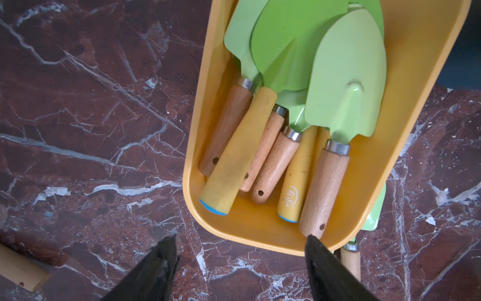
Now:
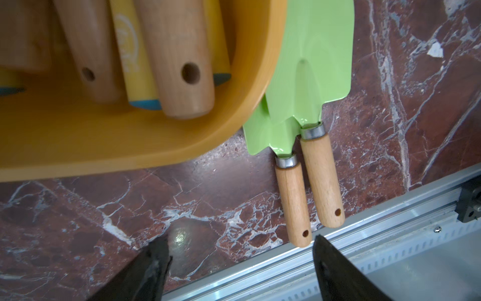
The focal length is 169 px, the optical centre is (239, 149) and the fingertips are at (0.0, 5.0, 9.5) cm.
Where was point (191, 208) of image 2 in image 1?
[254, 264]
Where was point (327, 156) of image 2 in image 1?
[357, 263]
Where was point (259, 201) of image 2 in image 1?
[299, 275]
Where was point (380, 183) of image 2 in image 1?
[387, 293]
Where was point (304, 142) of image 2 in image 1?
[344, 250]
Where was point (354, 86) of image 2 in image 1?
[379, 225]
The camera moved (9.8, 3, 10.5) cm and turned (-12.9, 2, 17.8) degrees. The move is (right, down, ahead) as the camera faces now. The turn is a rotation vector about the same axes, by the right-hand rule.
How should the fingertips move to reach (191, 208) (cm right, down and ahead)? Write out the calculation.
In image 1: (254, 264)
Lens distortion: small
Without the rotation = (254, 264) rotated by (12.9, -2, -17.8) degrees = (272, 207)
Parallax in x = 272 - 191 = 81 px
Pixels from centre = 272 - 239 = 33 px
Depth = (focal length · move right - pixels from centre · move ahead) / parallax = (169 · 9.8 - 33 · 10.5) / 81 = (1656.2 - 346.5) / 81 = 1309.7 / 81 = 16.2 cm
Right of the camera ≈ -4.6 cm
Down from the camera ≈ 5.3 cm
From the fingertips = (right, down, depth) - fingertips = (-4.6, 5.3, 16.2) - (0.0, 5.0, 9.5) = (-4.6, 0.3, 6.7) cm
Between the fingers? no
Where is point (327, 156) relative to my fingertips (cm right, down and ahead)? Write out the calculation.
In image 1: (357, 263)
Lens distortion: small
Without the rotation = (357, 263) rotated by (12.9, -2, -17.8) degrees = (359, 179)
Parallax in x = 359 - 327 = 32 px
Pixels from centre = 359 - 239 = 120 px
Depth = (focal length · move right - pixels from centre · move ahead) / parallax = (169 · 9.8 - 120 · 10.5) / 32 = (1656.2 - 1260) / 32 = 396.2 / 32 = 12.4 cm
Right of the camera = (x - centre x) · depth / focal length = (327 - 239) · 12.4 / 169 = 6.5 cm
Down from the camera = (y - centre y) · depth / focal length = (156 - 149) · 12.4 / 169 = 0.5 cm
From the fingertips = (right, down, depth) - fingertips = (6.5, 0.5, 12.4) - (0.0, 5.0, 9.5) = (6.5, -4.5, 2.9) cm
Between the fingers? no
